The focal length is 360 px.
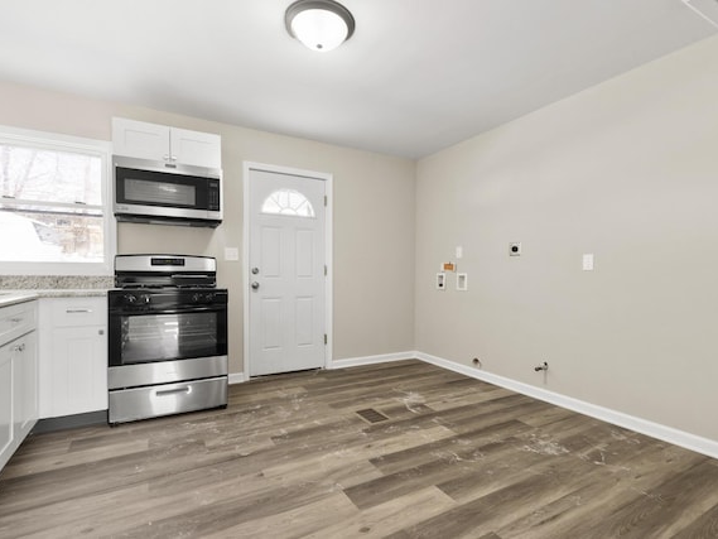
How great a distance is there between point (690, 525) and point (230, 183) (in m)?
3.98

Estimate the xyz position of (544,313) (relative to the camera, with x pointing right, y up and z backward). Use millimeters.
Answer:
(1638, -389, -3197)

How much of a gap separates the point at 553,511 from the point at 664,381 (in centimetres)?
142

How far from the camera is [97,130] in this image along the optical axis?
3095 millimetres

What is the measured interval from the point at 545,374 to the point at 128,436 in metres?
3.29

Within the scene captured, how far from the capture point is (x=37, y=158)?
2961mm

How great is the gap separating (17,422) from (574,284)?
389 cm

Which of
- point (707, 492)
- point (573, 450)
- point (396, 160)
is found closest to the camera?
point (707, 492)

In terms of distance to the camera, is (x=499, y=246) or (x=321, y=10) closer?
(x=321, y=10)

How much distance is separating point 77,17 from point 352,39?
161 centimetres

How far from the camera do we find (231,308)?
364 cm

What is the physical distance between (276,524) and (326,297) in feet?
8.92

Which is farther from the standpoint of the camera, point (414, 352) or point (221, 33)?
point (414, 352)

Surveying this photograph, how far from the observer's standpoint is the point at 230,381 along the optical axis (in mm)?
3601

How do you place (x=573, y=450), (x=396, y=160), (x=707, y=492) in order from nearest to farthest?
(x=707, y=492)
(x=573, y=450)
(x=396, y=160)

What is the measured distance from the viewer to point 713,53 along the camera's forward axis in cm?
224

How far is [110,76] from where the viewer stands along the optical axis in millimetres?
2738

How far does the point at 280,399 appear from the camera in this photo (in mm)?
3149

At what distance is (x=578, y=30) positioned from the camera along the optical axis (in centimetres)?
219

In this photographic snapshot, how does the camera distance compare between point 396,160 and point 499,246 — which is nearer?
point 499,246

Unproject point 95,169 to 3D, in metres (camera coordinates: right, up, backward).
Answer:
(-2.30, 0.87, -3.14)

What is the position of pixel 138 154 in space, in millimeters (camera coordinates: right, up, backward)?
(-1793, 933, -2930)

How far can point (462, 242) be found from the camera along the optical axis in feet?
13.2
